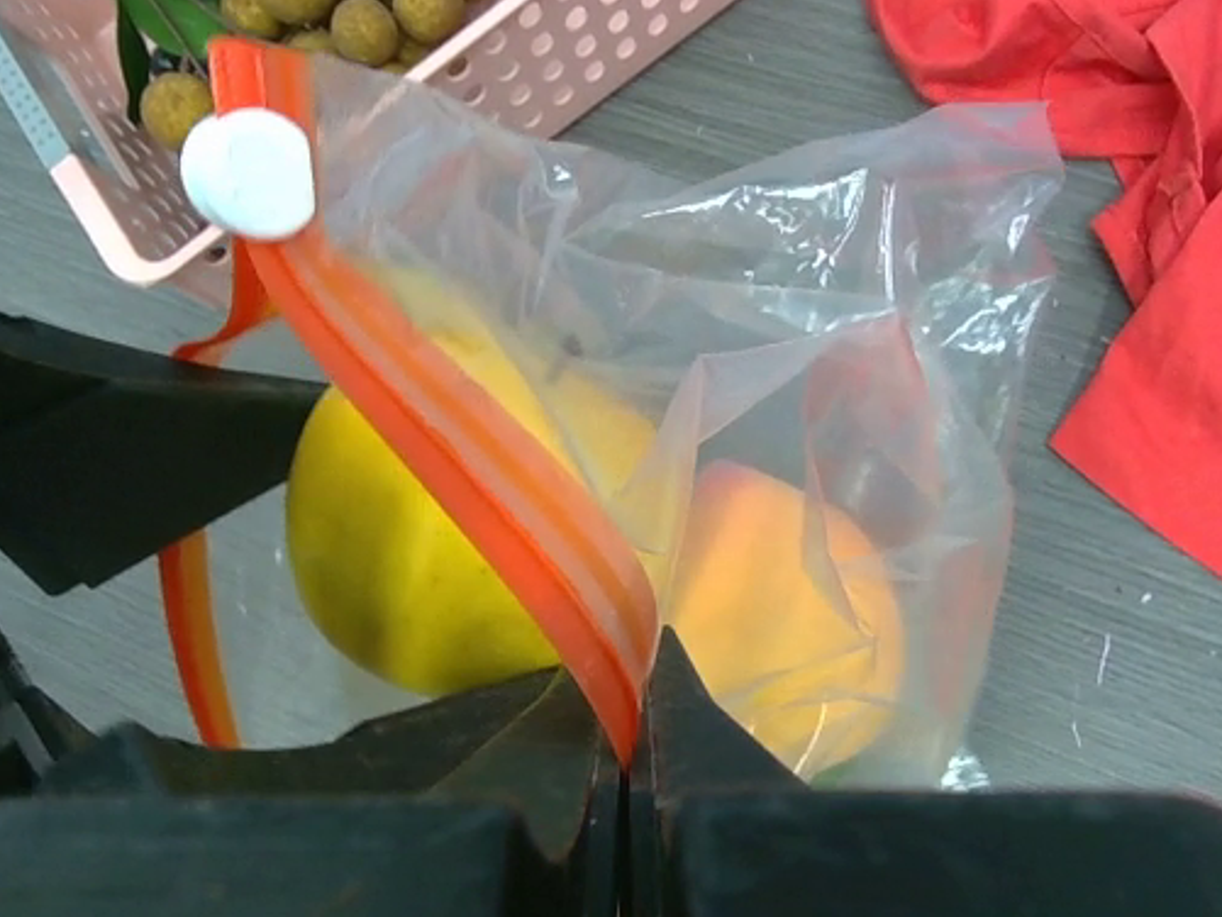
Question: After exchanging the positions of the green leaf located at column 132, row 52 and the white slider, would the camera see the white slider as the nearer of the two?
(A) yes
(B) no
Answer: (B)

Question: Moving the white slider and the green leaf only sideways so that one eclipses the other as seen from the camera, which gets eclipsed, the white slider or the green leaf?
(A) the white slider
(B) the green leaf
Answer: (B)

